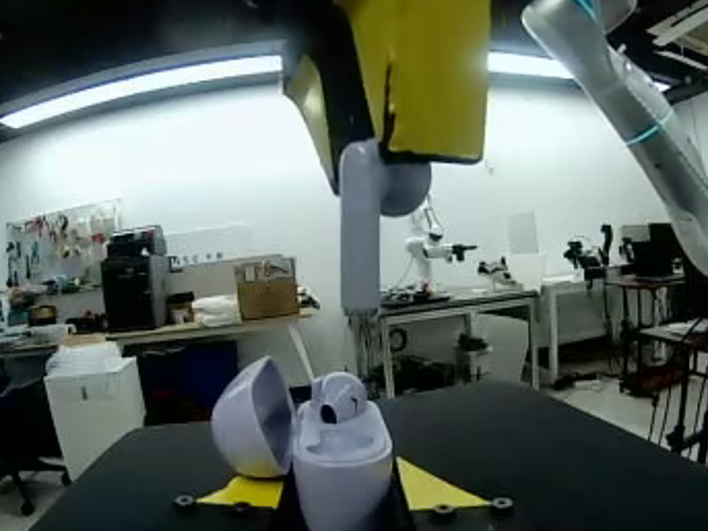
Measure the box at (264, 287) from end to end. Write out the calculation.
True size ≈ 33.2 cm
Endpoints: (238, 291), (296, 284)
Apparent size = √((296 - 238)² + (291 - 284)²) = 58 px
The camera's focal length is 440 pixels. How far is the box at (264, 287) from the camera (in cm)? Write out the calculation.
Distance = focal length · true size / apparent size = 440 · 33.2 / 58 = 251.9 cm
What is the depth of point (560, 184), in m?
3.35
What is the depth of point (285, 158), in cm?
310.2
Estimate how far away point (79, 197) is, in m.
2.92
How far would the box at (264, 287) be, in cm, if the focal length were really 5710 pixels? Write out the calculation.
Distance = focal length · true size / apparent size = 5710 · 33.2 / 58 = 3268.5 cm
